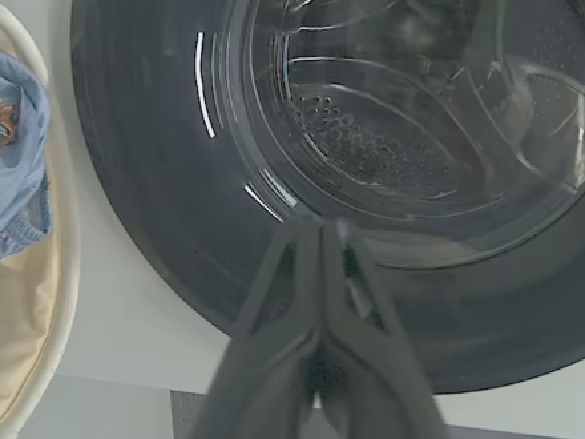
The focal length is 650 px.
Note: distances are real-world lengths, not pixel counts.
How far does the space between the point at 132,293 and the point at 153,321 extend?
0.101 ft

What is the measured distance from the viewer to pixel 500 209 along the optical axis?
0.499m

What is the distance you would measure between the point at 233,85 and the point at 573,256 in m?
0.287

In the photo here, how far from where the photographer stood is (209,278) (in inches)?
20.33

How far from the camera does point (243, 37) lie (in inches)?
19.49

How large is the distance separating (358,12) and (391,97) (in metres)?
0.071

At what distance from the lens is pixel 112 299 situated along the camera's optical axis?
1.921 feet

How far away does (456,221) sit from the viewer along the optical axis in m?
0.509

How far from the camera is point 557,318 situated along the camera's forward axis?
1.596ft

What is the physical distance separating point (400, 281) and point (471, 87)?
159 mm

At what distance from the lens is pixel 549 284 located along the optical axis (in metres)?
0.485

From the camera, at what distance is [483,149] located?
0.499m

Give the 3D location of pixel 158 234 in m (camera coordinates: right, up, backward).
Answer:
(-0.100, -0.012, -0.508)

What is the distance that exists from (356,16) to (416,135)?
104 mm

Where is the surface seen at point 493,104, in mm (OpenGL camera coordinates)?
(154, 87, -489)

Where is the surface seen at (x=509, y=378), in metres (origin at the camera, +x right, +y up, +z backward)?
(0.165, -0.121, -0.499)

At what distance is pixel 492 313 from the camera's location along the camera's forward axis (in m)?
0.502
